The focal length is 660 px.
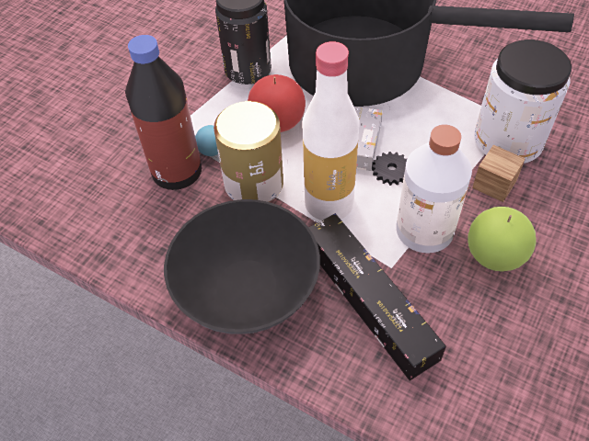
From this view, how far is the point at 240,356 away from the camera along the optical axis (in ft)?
2.274

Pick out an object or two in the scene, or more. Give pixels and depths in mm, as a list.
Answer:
- bottle (162, 117): 725 mm
- bowl (242, 266): 753 mm
- can (249, 151): 722 mm
- pot (390, 55): 836 mm

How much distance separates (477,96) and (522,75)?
17.1 centimetres

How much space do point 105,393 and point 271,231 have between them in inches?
41.26

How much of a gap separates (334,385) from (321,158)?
235 millimetres

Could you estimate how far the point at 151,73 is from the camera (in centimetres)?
69.5

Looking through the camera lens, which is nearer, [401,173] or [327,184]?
[327,184]

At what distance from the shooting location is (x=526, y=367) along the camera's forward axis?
676 millimetres

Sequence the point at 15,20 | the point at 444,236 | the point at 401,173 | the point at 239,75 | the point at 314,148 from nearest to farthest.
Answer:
1. the point at 314,148
2. the point at 444,236
3. the point at 401,173
4. the point at 239,75
5. the point at 15,20

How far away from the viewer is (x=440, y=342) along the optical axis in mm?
655

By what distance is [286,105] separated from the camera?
82.7 cm

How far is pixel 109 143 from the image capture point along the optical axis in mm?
876

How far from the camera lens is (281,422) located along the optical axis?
1560 mm

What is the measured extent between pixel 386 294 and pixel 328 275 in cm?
8.3

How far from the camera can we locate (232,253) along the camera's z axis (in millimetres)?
761

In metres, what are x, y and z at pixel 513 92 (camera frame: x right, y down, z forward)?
(0.246, -0.145, 0.745)

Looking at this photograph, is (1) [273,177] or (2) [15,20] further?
(2) [15,20]

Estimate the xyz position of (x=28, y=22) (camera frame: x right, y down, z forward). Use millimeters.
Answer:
(-415, -309, 1032)
